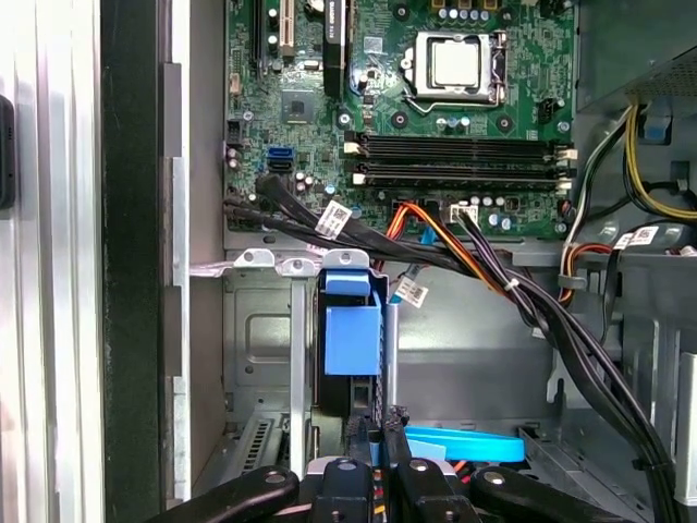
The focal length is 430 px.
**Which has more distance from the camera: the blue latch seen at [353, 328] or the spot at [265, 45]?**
spot at [265, 45]

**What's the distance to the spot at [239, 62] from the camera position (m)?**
0.294

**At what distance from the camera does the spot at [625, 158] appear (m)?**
0.292

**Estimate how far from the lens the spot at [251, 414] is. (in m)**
0.315

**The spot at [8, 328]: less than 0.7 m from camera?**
yes

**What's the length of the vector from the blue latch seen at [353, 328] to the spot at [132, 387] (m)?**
0.079

